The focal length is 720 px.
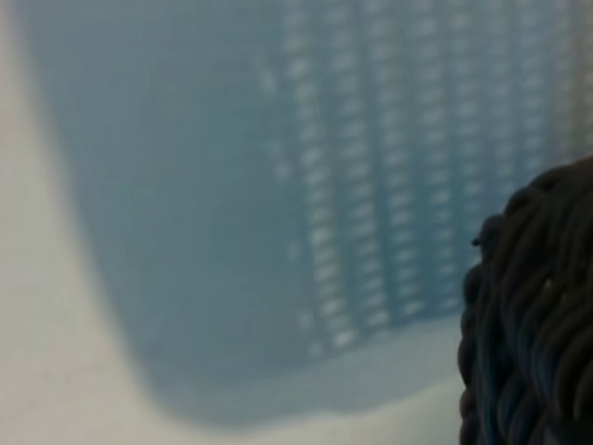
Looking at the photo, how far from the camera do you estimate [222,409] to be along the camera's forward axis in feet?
0.846

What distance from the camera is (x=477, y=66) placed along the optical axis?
235mm

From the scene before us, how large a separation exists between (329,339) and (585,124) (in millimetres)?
121

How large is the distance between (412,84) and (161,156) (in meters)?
0.083

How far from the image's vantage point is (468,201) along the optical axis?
25.6 centimetres

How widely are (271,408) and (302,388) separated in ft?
0.044

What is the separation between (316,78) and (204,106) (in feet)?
0.116

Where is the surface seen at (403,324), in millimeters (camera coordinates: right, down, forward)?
(41, 39, 272)

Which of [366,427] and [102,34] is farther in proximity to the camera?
[366,427]

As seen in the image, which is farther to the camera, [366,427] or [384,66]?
[366,427]

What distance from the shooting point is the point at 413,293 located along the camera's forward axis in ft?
0.876

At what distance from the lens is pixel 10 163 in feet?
0.651

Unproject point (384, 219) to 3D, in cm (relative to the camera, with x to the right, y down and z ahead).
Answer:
(3.1, -0.1, 24.9)

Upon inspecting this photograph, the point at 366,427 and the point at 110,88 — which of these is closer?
the point at 110,88

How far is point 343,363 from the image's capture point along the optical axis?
0.887 feet

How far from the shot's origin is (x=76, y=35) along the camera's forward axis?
192 mm

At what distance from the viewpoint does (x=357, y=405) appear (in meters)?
0.281

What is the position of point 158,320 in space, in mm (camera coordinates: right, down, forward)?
(-44, 32, 234)

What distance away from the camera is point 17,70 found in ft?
0.624

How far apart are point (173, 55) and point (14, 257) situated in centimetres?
7.3

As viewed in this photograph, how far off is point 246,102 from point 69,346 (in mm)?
93
